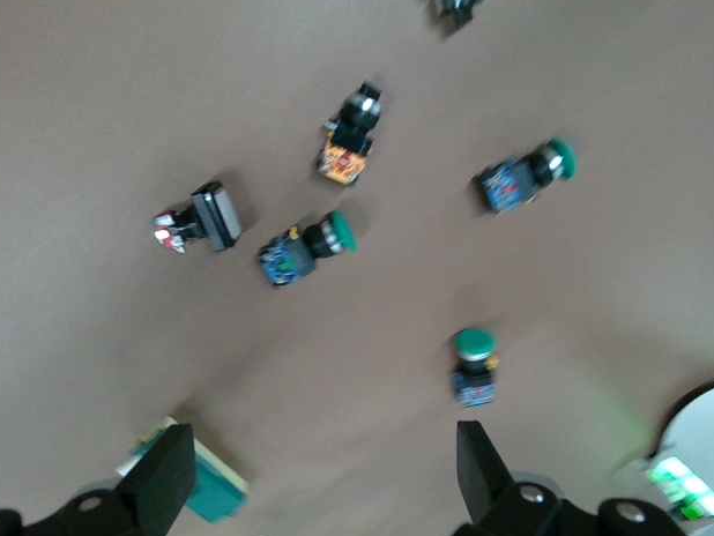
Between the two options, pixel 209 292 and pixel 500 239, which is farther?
pixel 500 239

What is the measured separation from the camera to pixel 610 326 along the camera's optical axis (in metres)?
0.490

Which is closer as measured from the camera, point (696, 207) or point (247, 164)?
point (247, 164)

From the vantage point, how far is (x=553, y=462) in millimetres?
555

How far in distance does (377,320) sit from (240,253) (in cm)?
14.5

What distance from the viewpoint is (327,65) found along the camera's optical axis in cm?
34.5

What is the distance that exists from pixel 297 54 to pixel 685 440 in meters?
0.607

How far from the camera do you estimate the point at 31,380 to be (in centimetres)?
39.9

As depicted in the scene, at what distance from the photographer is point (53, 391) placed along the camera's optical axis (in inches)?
15.97

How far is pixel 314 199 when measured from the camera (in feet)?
1.255

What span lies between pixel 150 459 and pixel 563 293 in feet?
1.427

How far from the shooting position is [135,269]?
0.378m

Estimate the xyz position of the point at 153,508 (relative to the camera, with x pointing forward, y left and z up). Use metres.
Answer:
(0.119, 0.055, -0.065)

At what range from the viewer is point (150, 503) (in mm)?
118

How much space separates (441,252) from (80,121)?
316 mm

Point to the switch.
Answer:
(196, 479)

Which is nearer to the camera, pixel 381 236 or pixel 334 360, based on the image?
pixel 381 236

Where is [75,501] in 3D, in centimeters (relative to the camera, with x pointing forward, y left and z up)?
(10.3, 6.6, -5.5)
